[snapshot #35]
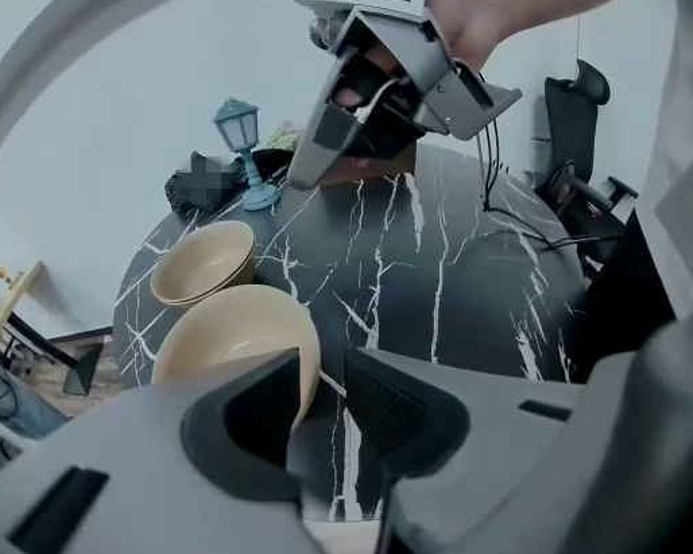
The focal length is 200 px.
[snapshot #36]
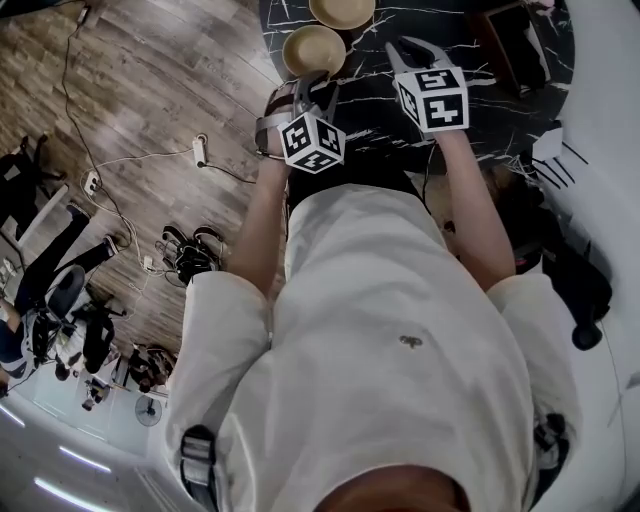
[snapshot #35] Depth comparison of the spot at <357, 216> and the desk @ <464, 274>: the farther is the spot at <357, 216>.
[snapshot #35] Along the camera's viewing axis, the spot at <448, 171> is 37.0 cm out.
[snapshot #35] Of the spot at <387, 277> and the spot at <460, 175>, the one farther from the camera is the spot at <460, 175>.
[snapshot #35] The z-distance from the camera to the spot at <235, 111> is 20.6 cm.
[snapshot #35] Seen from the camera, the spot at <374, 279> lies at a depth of 20.6 cm.
